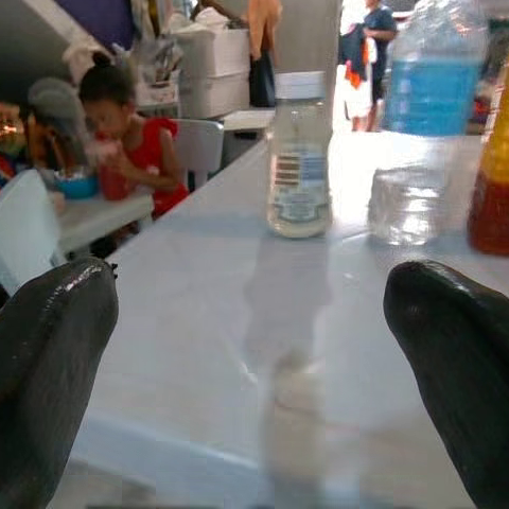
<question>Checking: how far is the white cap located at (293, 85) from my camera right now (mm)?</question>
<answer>340 mm.</answer>
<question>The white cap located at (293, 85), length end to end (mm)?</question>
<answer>39 mm.</answer>
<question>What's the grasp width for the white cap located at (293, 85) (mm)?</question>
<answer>20 mm.</answer>
